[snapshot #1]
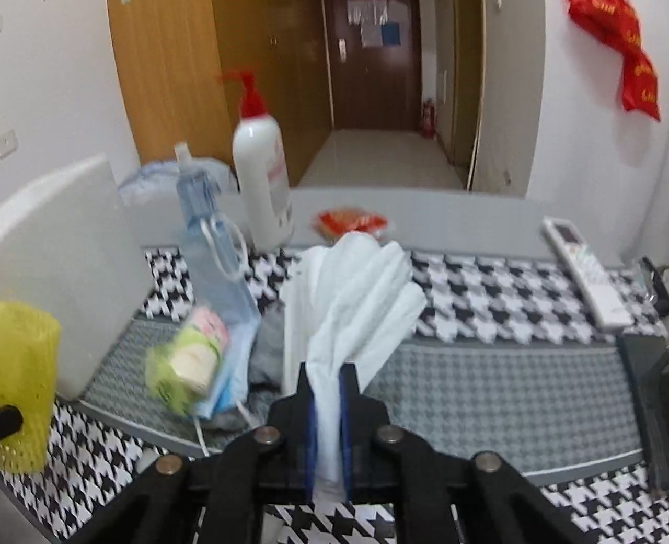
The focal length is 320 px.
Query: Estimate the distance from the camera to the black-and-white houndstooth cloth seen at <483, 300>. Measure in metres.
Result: 0.277 m
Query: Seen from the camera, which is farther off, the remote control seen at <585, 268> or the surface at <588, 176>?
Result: the surface at <588, 176>
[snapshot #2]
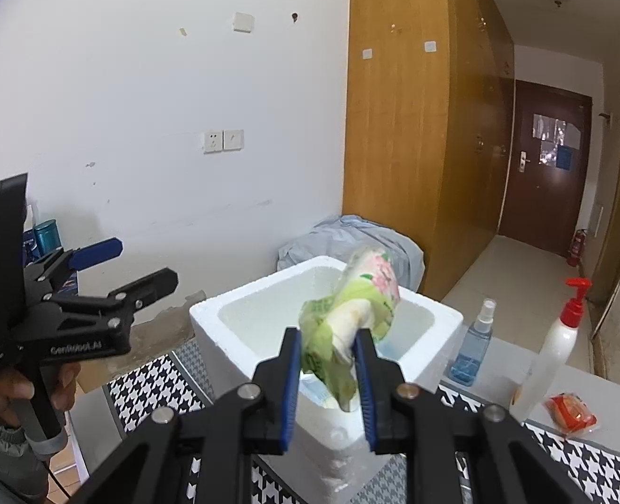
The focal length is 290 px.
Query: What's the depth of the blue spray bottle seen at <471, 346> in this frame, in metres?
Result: 0.319 m
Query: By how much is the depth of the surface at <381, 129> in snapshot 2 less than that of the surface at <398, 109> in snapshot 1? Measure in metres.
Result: 1.951 m
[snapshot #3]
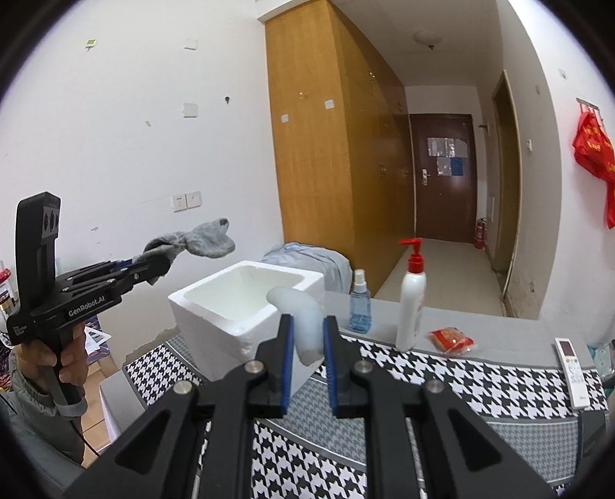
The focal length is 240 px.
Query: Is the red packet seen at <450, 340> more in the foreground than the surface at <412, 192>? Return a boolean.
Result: true
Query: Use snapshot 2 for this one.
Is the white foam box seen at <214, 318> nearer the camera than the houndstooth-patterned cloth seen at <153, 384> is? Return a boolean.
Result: true
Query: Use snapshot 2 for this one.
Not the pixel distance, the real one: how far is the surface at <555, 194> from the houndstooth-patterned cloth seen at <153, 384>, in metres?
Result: 3.885 m
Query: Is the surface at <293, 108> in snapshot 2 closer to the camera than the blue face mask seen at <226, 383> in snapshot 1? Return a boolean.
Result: false
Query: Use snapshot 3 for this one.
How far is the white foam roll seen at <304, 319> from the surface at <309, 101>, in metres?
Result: 1.607 m
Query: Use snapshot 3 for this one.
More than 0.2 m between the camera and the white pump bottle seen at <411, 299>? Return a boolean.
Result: true
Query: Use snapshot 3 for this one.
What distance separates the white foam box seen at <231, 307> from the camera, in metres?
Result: 0.403 m
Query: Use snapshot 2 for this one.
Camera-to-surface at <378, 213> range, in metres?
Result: 1.536 m
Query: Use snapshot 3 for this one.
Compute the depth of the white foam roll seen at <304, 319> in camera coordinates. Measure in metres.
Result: 0.122 m
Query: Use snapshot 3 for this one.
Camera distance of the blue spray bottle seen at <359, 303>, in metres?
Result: 0.437 m
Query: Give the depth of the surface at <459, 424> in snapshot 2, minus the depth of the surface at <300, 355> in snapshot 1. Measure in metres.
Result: -0.056 m
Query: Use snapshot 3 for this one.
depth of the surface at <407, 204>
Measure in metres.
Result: 2.966 m
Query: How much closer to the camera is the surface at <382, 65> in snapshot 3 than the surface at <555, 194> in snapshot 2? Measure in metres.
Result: 0.622 m
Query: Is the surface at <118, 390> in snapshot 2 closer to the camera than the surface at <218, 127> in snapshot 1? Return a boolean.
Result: true
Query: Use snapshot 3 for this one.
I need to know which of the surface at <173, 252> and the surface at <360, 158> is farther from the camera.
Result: the surface at <360, 158>
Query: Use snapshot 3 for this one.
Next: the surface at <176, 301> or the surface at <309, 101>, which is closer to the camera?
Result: the surface at <176, 301>
